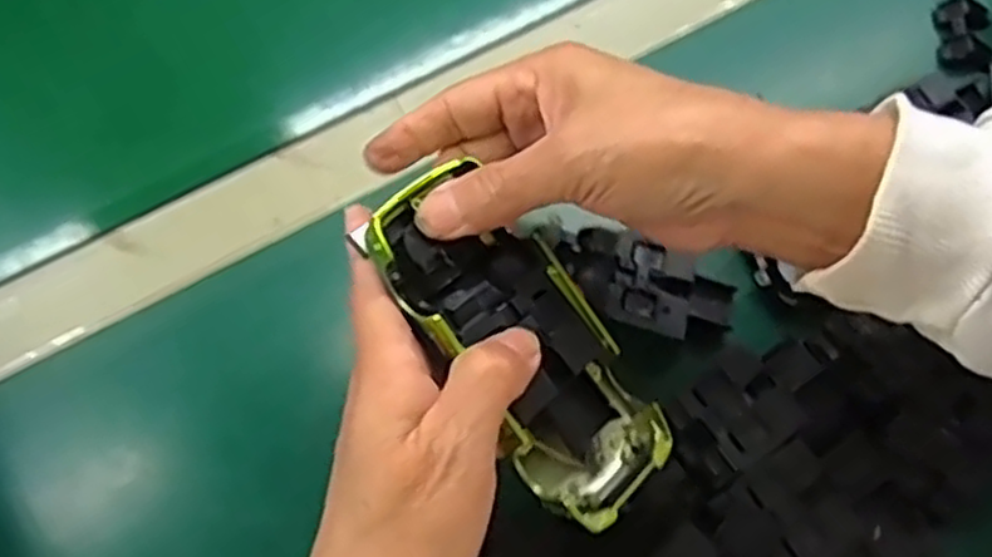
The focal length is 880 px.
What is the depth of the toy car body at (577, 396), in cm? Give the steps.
Endpoints: (408, 185), (629, 501)
Actual size ≈ 13.6 cm
Size in the image = √((629 − 408)² + (501 − 185)²) = 386 px
Distance = focal length × actual size ÷ size in the image = 880 × 13.6 ÷ 386 = 31.0 cm
